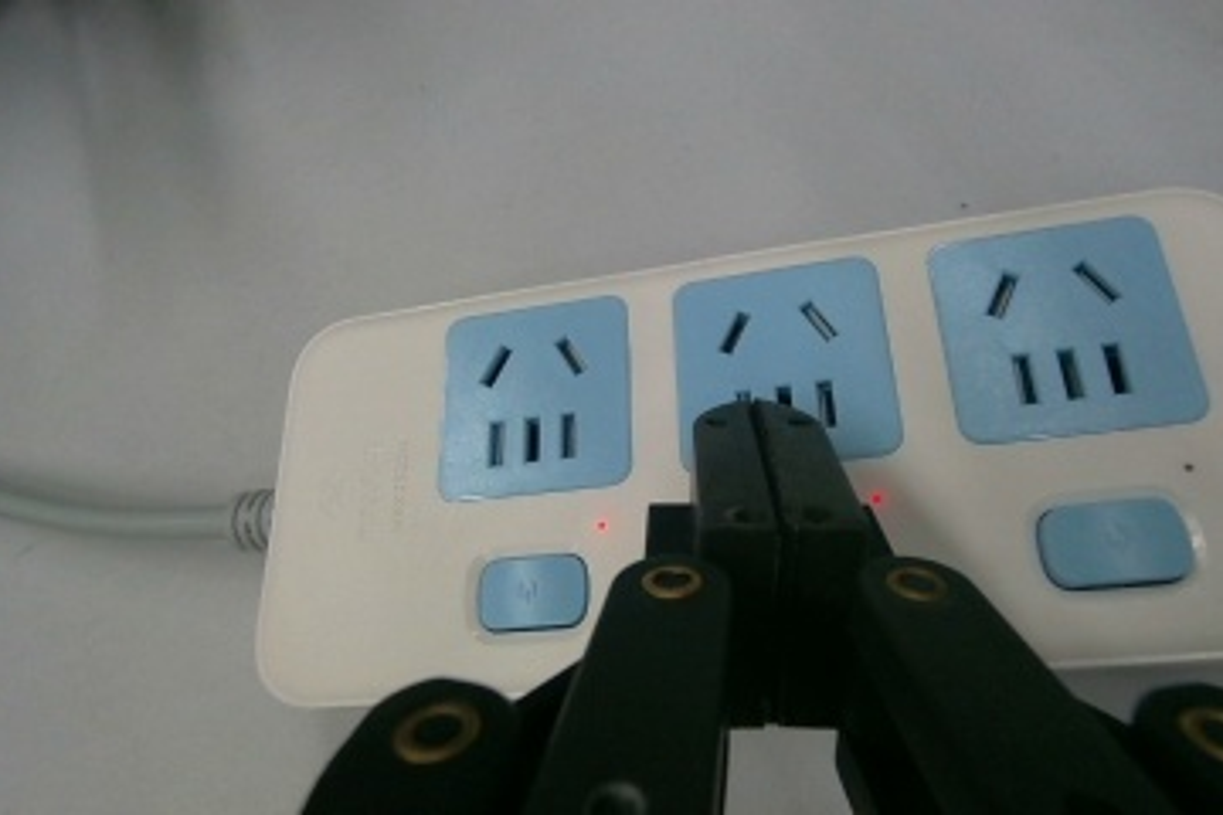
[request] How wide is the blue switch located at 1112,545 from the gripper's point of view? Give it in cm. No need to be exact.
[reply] Just about 1 centimetre.
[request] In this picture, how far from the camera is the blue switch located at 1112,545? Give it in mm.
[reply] Roughly 99 millimetres.
